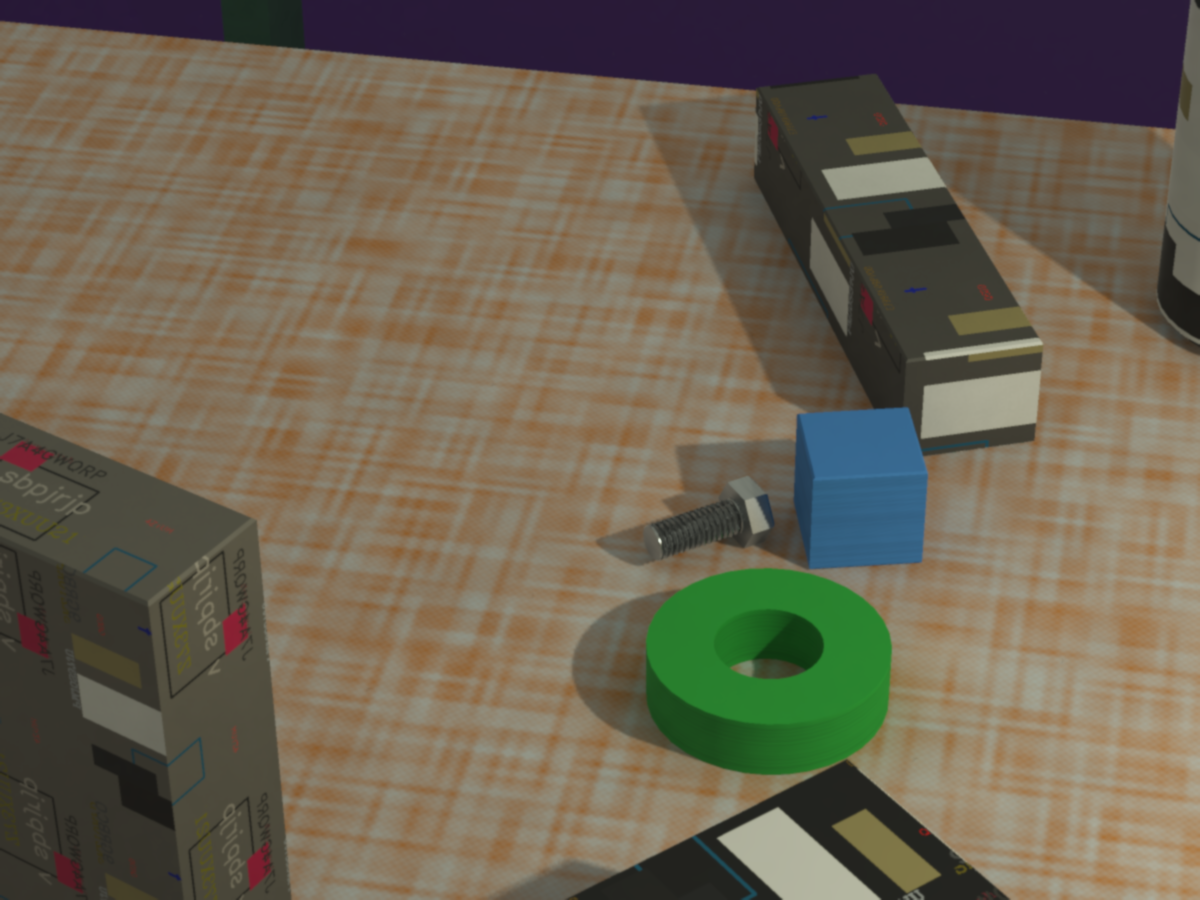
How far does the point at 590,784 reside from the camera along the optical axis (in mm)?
861

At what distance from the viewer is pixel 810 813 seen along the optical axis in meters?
0.758

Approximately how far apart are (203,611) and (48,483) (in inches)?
2.01

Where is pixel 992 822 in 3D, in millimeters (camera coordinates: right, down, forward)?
(109, 104, 847)

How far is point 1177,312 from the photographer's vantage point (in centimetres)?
103.4

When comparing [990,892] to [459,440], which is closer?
[990,892]

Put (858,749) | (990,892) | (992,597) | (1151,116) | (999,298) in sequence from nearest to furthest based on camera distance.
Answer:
(990,892), (858,749), (992,597), (999,298), (1151,116)

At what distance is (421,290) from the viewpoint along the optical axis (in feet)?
3.517

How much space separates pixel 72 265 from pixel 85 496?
397 millimetres

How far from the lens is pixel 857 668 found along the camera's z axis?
872 millimetres

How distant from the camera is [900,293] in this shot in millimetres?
995

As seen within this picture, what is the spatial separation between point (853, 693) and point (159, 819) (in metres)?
0.232

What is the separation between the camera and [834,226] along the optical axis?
1.030 meters

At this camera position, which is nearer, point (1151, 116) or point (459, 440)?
point (459, 440)

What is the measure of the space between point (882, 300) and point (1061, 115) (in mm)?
1630

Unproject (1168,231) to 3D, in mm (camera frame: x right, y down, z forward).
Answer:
(193, -74, 1030)

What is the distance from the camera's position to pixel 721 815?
0.850m
